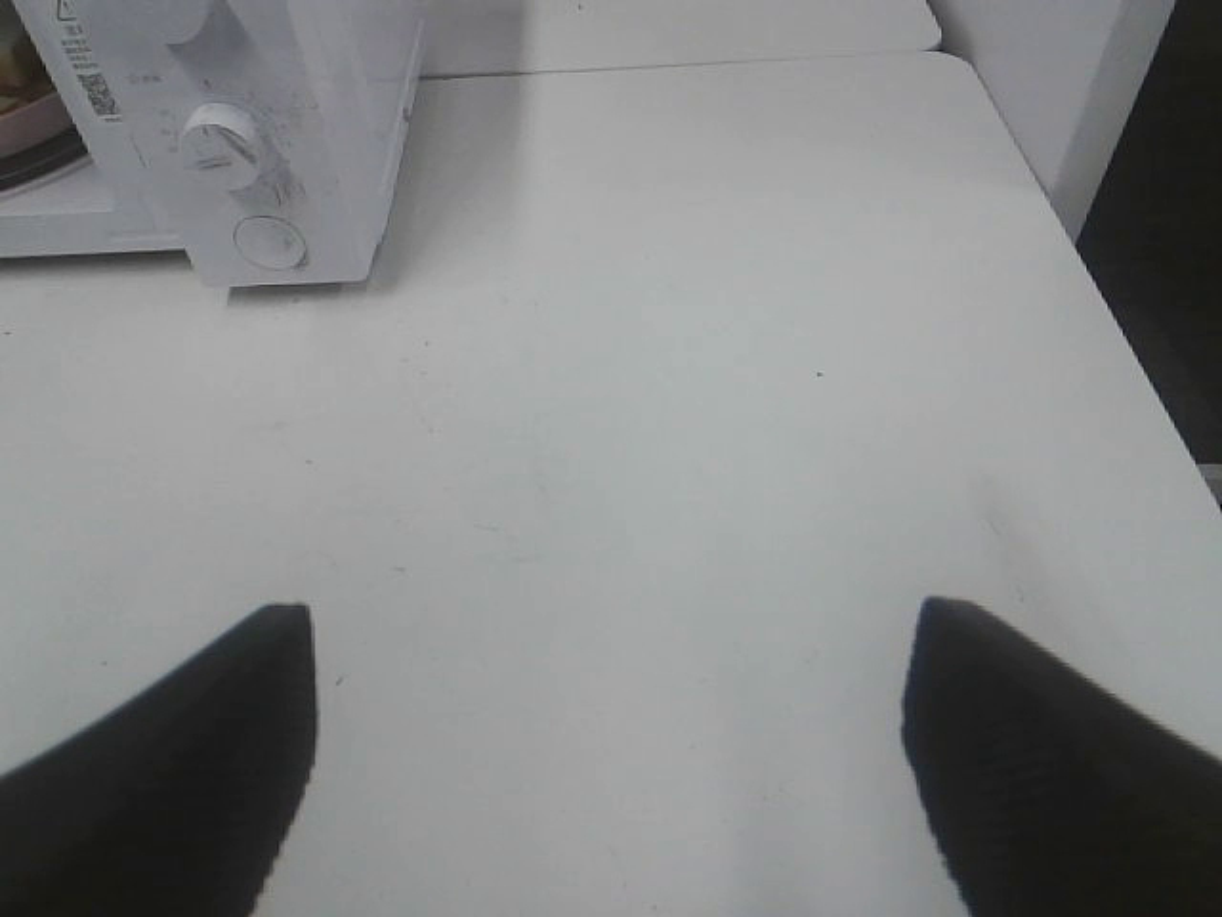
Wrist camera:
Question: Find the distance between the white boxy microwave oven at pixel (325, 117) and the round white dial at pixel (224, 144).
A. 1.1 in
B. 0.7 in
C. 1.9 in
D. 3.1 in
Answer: C

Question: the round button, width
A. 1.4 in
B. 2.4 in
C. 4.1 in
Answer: A

